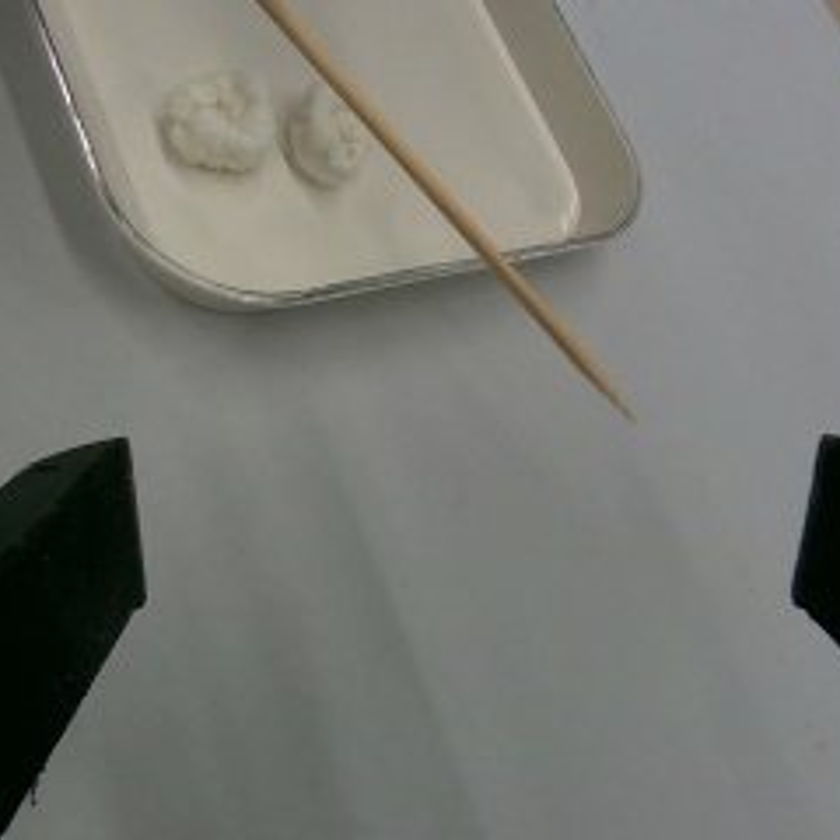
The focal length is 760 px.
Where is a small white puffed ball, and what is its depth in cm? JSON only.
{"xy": [222, 113], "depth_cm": 16.5}
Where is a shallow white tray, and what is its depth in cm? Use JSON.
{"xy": [257, 239], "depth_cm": 16.9}
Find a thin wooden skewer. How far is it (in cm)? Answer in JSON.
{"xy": [334, 75], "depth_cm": 17.6}
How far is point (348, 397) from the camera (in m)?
0.169
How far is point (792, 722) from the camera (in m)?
0.194
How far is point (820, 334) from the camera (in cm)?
26.3
